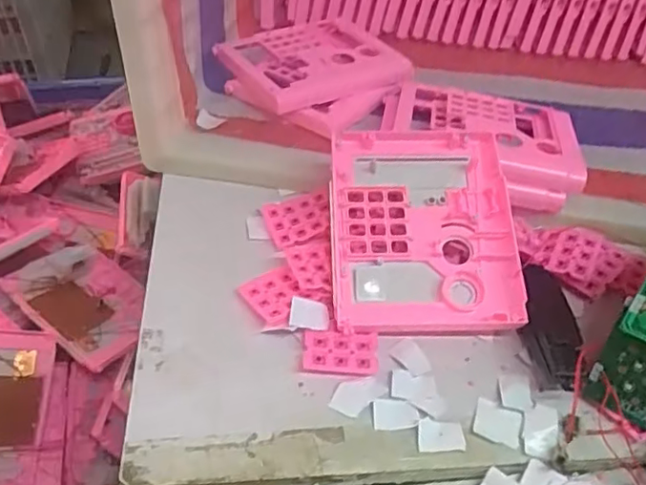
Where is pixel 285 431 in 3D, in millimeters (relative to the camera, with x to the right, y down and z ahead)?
(-23, 117, 373)

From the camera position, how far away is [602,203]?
0.516 meters

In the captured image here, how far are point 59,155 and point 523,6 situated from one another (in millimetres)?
655

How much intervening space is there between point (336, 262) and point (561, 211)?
20.3 centimetres

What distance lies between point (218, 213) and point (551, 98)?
1.230ft

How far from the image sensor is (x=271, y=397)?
390mm

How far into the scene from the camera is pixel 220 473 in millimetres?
351

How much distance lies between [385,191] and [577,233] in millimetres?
162

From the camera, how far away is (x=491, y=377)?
412mm

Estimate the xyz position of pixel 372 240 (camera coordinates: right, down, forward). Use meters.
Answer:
(0.037, -0.002, 0.451)

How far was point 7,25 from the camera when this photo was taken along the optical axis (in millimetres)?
1561

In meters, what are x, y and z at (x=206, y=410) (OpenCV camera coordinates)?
(-0.074, 0.106, 0.382)

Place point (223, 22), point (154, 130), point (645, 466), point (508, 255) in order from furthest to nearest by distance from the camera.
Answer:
point (223, 22) > point (154, 130) > point (508, 255) > point (645, 466)

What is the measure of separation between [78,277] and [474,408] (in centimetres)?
55.1

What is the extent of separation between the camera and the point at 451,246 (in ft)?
1.519

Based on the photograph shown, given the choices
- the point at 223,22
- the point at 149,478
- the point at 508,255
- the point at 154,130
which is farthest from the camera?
the point at 223,22

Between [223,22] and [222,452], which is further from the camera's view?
[223,22]

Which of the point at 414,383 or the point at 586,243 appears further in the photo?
the point at 586,243

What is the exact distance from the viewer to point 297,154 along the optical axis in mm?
553

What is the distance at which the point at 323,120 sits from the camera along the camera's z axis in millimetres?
571

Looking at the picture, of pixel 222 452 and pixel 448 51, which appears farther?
pixel 448 51

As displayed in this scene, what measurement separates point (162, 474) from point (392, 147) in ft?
0.970

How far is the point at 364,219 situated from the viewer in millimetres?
459
